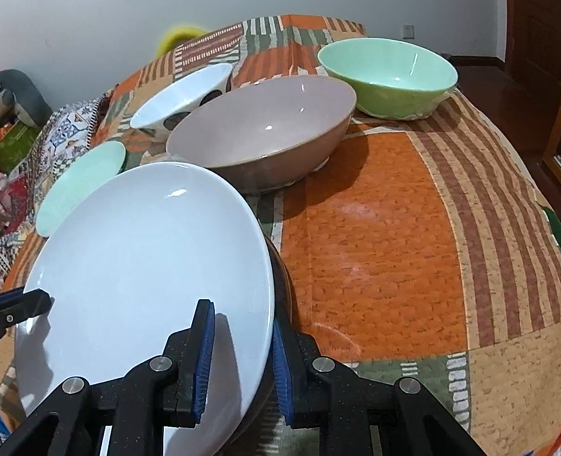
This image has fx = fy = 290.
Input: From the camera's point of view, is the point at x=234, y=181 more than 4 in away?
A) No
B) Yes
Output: B)
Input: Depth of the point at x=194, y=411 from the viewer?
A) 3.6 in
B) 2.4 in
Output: B)
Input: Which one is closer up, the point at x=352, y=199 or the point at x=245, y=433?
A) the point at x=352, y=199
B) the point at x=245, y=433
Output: B)
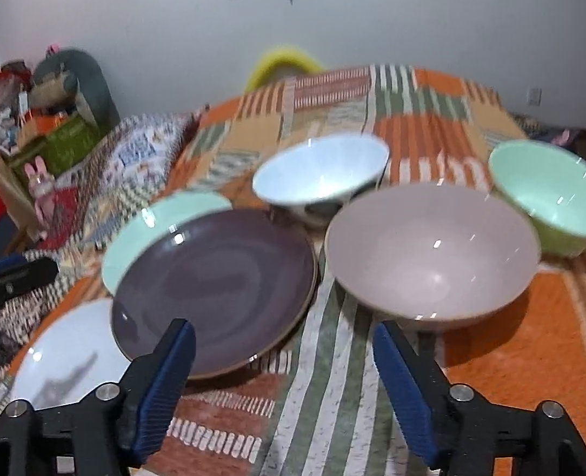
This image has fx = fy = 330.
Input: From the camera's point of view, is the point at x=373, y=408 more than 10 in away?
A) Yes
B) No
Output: B)
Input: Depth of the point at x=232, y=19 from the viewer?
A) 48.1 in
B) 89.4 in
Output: A)
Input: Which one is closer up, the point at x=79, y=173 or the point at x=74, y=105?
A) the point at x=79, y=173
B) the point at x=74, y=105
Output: A)
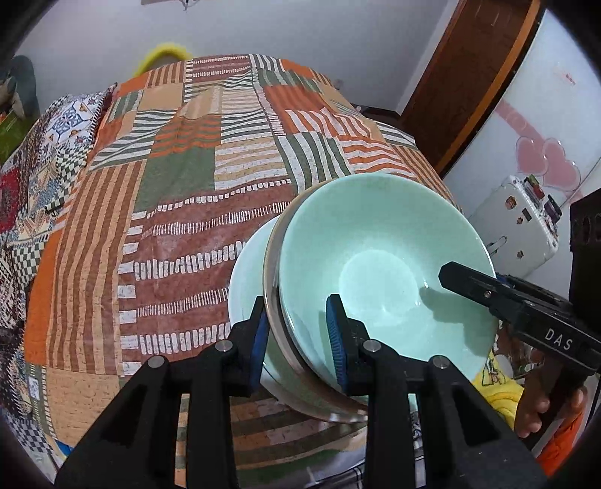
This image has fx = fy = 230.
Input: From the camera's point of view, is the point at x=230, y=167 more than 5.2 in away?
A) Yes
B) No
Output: A)
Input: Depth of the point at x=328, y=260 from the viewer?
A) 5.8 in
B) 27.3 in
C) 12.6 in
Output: A)
